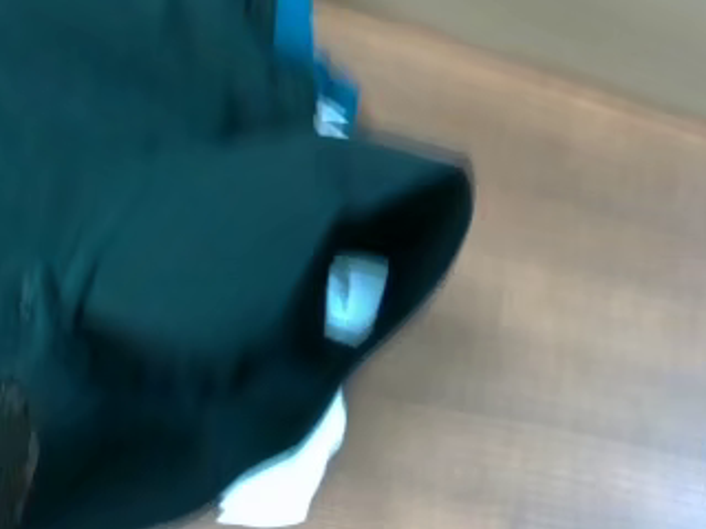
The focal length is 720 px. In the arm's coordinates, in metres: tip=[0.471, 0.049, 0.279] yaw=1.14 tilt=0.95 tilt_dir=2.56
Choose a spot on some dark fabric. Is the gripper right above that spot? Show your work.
Dark fabric: at (78, 206)
Where the gripper would land: (263, 491)
Gap right in the image ~ -0.070 m
Gap up in the image ~ 0.071 m
Image right, in the arm's axes = (cos(yaw), sin(yaw)) = (cos(1.14), sin(1.14)) = (0.418, 0.909)
Image up, in the arm's axes = (-sin(yaw), cos(yaw)) = (-0.909, 0.418)
Move = gap right * image right + gap up * image up = -0.070 * (0.418, 0.909) + 0.071 * (-0.909, 0.418) = (-0.094, -0.034) m
New position = tip + move = (0.471, 0.049) + (-0.094, -0.034) = (0.377, 0.015) m
Length of the move = sqrt((-0.094)**2 + (-0.034)**2) = 0.100 m
Lined up (within 0.02 m)? 0.100 >= 0.02, so no
